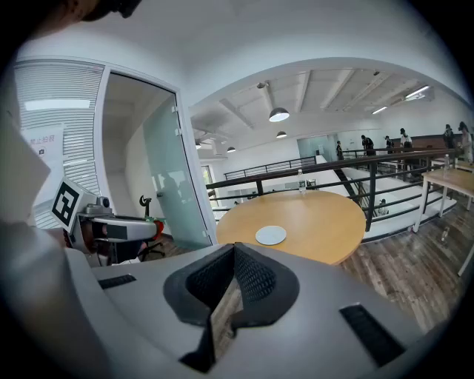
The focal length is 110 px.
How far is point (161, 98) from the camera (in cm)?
129.5
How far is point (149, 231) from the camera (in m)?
0.140
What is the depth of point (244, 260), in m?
0.085
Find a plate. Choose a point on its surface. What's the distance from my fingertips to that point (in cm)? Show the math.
Where the fingertips would meet: at (230, 239), depth: about 10.7 cm
Plate: at (270, 235), depth: about 51.9 cm
Forward = object depth - fingertip depth = 51.9 - 10.7 = 41.2 cm
Right of the fingertips: about 17.3 cm
Down from the fingertips: about 19.0 cm
Straight-line distance = sqrt(forward^2 + right^2 + down^2) = sqrt(41.2^2 + 17.3^2 + 19.0^2) = 48.6 cm
